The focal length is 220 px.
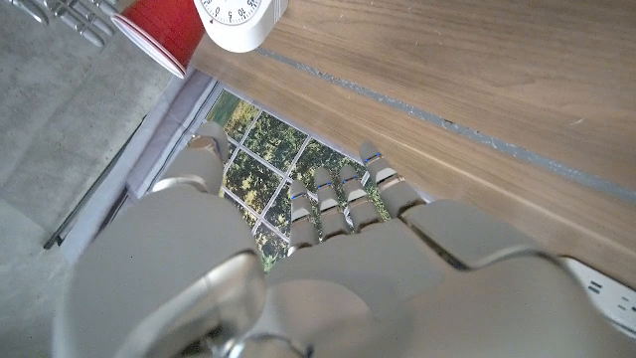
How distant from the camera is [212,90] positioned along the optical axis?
80.9 centimetres

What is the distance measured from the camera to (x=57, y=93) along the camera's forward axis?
2.151ft

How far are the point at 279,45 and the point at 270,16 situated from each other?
11.8cm

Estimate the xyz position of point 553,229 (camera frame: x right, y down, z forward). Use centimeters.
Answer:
(35.4, 6.1, 32.9)

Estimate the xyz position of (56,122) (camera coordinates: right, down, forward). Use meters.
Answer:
(-0.788, -0.173, 0.684)

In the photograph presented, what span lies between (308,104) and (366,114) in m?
0.162

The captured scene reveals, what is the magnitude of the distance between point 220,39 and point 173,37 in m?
0.126

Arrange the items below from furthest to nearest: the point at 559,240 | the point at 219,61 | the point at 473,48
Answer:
the point at 219,61, the point at 559,240, the point at 473,48

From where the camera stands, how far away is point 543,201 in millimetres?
289

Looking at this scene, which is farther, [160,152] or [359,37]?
[160,152]

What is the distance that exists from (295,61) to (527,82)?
0.298 metres

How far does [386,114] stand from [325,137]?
0.290 meters

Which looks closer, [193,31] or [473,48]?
[473,48]

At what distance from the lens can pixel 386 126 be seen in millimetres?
372

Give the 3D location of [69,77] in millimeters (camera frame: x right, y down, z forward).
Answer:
(-719, -290, 656)

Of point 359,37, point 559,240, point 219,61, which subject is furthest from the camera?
point 219,61

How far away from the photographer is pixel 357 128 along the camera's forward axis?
445 millimetres

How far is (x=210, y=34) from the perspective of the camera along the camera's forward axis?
241 millimetres

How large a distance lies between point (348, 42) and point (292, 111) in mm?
349

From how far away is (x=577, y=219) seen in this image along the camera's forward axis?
0.913ft

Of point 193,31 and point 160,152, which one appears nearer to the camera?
point 193,31

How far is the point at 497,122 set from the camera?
22.9 centimetres

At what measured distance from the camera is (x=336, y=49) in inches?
11.19
